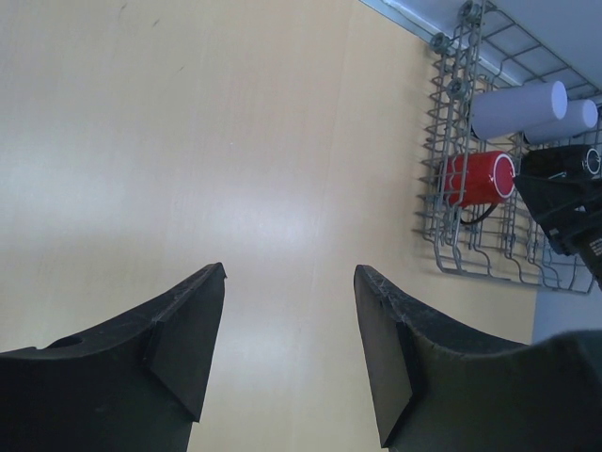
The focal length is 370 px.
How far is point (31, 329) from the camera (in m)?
0.35
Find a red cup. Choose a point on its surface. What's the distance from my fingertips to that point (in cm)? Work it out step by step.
Where the fingertips would meet: at (289, 271), depth ≈ 14.9 cm
Red cup: at (490, 169), depth ≈ 55.8 cm
Ahead = object depth − fingertip depth = 55.8 − 14.9 = 40.9 cm
Right of the fingertips ≈ 29.1 cm
Down from the fingertips ≈ -11.0 cm
Distance = √(ahead² + right² + down²) = √(40.9² + 29.1² + (-11.0)²) = 51.4 cm
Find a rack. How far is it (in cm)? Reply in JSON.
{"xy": [490, 54], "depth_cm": 68.5}
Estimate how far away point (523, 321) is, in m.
0.79
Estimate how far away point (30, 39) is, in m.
0.35
